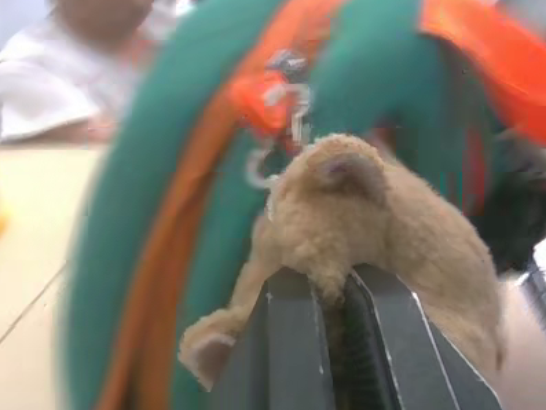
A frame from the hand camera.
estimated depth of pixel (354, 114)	5 in
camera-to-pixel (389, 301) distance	3 in
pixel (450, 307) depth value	4 in
